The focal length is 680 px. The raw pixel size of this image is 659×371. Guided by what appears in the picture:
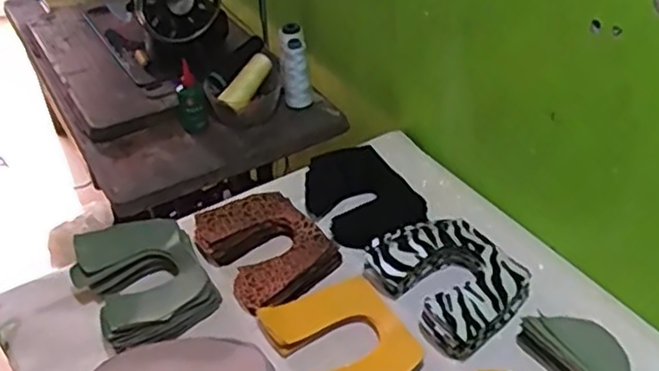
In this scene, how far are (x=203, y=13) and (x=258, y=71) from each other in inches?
5.32

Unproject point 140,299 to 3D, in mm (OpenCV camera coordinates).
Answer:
(-215, 129, 771)

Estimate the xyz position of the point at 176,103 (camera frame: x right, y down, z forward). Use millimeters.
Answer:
(-259, -138, 1135)

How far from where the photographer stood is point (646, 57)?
65.1 centimetres

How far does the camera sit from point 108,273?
0.795 m

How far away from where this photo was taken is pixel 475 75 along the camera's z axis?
89.8 centimetres

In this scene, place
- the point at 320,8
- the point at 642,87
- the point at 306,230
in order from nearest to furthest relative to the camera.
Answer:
the point at 642,87 < the point at 306,230 < the point at 320,8

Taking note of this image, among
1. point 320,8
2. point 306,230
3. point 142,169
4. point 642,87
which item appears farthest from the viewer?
point 320,8

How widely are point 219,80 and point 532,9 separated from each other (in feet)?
1.727

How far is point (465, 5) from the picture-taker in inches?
34.04

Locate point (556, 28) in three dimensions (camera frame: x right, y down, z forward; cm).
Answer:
(24.0, -16.7, 74.0)

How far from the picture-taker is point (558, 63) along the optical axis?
0.754 m

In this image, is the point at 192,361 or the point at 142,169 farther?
the point at 142,169

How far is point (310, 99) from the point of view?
3.747 feet

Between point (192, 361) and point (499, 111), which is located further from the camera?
point (499, 111)

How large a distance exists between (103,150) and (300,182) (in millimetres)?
377

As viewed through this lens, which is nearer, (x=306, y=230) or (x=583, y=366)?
(x=583, y=366)

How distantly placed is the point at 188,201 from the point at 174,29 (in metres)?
0.289

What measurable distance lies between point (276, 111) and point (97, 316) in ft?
1.498

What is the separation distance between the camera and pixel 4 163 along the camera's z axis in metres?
2.445

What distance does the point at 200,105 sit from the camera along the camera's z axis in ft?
3.507

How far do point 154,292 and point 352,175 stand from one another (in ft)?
1.011

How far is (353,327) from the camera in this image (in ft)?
2.539
